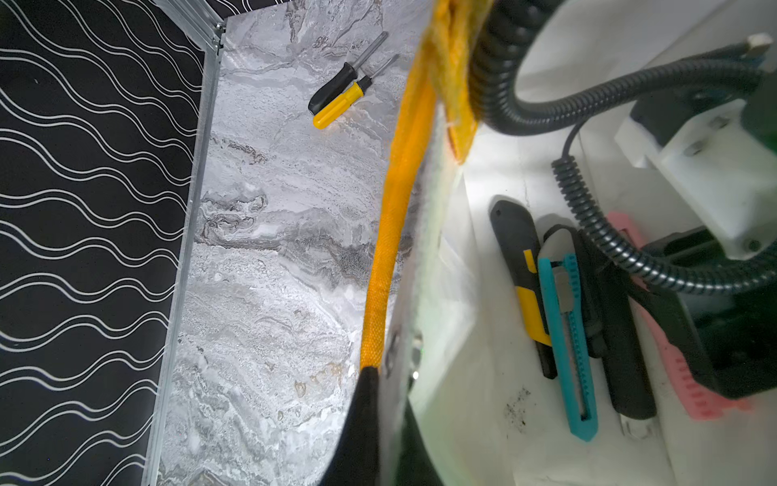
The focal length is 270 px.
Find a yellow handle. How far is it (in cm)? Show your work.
Pixel: (341, 103)
Opposite edges: (315, 126), (360, 88)
Span in pixels = √((360 − 315)² + (126 − 88)²) = 59 px
Real span ≈ 7.4 cm
Distance = focal length × real span ÷ span in pixels = 270 × 7.4 ÷ 59 = 33.9 cm
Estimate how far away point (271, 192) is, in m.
0.365
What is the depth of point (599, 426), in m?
0.230
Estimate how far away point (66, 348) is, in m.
0.296
